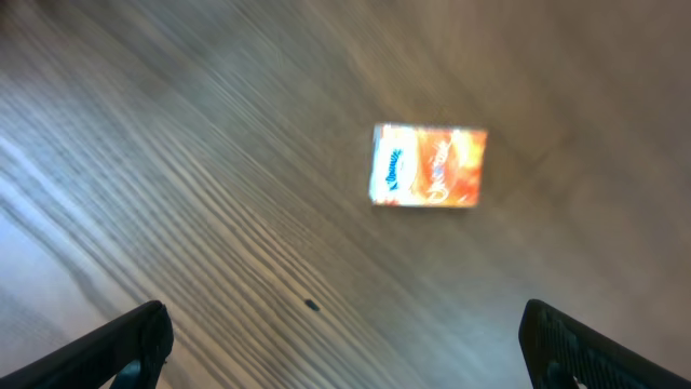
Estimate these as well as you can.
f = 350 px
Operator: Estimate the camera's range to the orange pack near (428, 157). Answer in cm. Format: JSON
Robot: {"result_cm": 23.1}
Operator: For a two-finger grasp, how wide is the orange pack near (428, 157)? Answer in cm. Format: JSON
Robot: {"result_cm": 5.1}
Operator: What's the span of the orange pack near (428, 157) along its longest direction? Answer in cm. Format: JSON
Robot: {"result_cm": 7.4}
